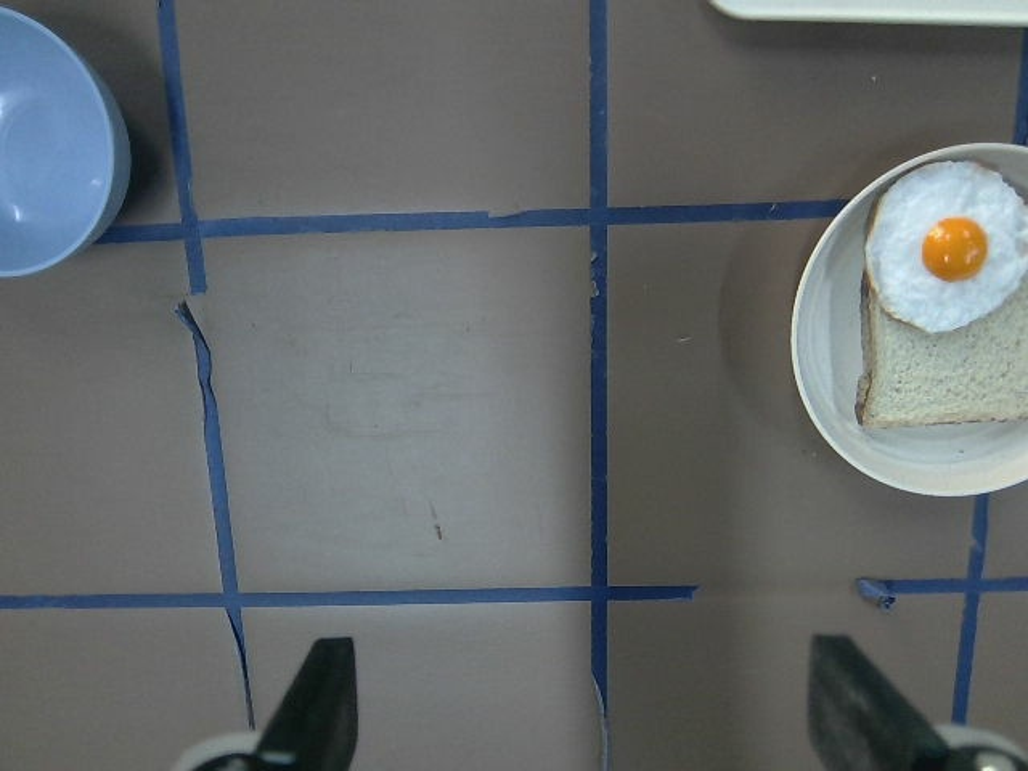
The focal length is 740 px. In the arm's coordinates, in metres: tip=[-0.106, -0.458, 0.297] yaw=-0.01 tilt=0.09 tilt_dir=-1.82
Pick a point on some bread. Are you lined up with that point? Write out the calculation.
Bread: at (961, 376)
Spot straight below the gripper: (549, 383)
Error right in the image ≈ 0.241 m
Error up in the image ≈ 0.007 m
Image right, in the arm's axes = (cos(yaw), sin(yaw)) = (cos(-0.01), sin(-0.01)) = (1.000, -0.010)
Image up, in the arm's axes = (-sin(yaw), cos(yaw)) = (0.010, 1.000)
Move = error right × image right + error up × image up = 0.241 × (1.000, -0.010) + 0.007 × (0.010, 1.000) = (0.241, 0.005) m
Goal = tip + move = (-0.106, -0.458) + (0.241, 0.005) = (0.135, -0.453) m
Distance to move = √(0.241² + 0.005²) = 0.241 m
Lined up (within 0.02 m)? 0.241 ≥ 0.02, so no
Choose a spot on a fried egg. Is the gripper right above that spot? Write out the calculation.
Fried egg: at (948, 240)
Spot straight below the gripper: (549, 383)
Error right in the image ≈ 0.217 m
Error up in the image ≈ 0.086 m
Image right, in the arm's axes = (cos(yaw), sin(yaw)) = (cos(-0.01), sin(-0.01)) = (1.000, -0.010)
Image up, in the arm's axes = (-sin(yaw), cos(yaw)) = (0.010, 1.000)
Move = error right × image right + error up × image up = 0.217 × (1.000, -0.010) + 0.086 × (0.010, 1.000) = (0.218, 0.084) m
Goal = tip + move = (-0.106, -0.458) + (0.218, 0.084) = (0.112, -0.374) m
Distance to move = √(0.218² + 0.084²) = 0.234 m
Lined up (within 0.02 m)? 0.234 ≥ 0.02, so no
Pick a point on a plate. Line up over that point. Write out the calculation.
Plate: at (969, 458)
Spot straight below the gripper: (549, 383)
Error right in the image ≈ 0.257 m
Error up in the image ≈ -0.046 m
Image right, in the arm's axes = (cos(yaw), sin(yaw)) = (cos(-0.01), sin(-0.01)) = (1.000, -0.010)
Image up, in the arm's axes = (-sin(yaw), cos(yaw)) = (0.010, 1.000)
Move = error right × image right + error up × image up = 0.257 × (1.000, -0.010) + (-0.046) × (0.010, 1.000) = (0.257, -0.049) m
Goal = tip + move = (-0.106, -0.458) + (0.257, -0.049) = (0.151, -0.507) m
Distance to move = √(0.257² + (-0.049)²) = 0.262 m
Lined up already (within 0.02 m)? 0.262 ≥ 0.02, so no
